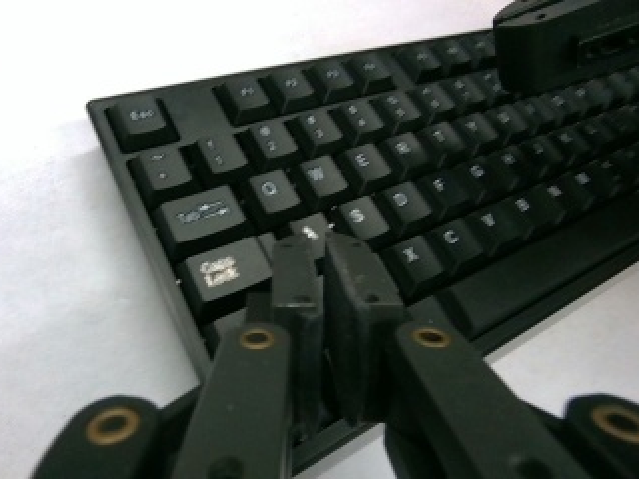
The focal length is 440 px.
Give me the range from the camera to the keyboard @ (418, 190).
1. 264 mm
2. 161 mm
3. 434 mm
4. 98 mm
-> 2
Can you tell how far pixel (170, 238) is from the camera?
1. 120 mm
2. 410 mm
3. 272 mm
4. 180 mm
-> 1
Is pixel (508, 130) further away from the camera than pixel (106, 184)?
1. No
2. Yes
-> 2
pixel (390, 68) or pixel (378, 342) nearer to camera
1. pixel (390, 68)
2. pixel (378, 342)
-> 2
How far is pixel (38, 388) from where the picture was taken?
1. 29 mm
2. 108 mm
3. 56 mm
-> 2
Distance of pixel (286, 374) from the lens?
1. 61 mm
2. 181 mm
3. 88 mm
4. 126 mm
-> 1
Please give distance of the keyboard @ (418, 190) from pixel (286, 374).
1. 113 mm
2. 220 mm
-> 1
